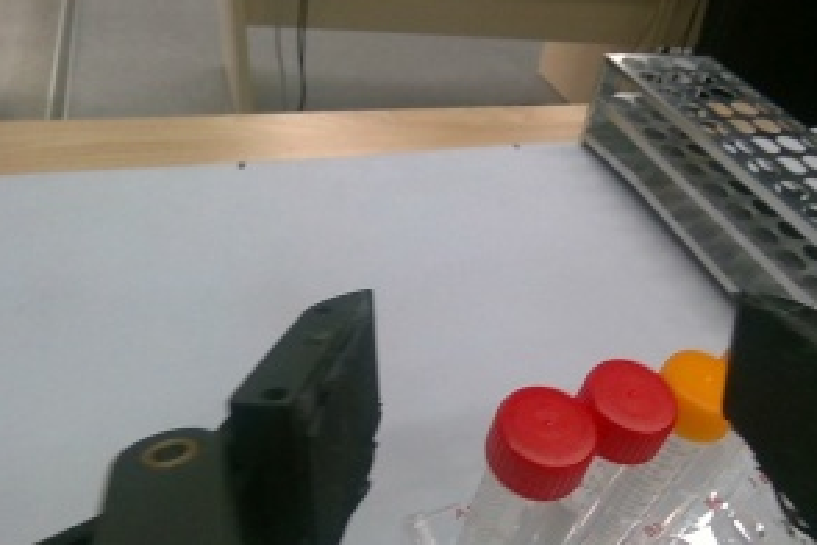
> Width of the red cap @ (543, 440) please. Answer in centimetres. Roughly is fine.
2
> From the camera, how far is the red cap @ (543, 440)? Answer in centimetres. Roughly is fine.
11
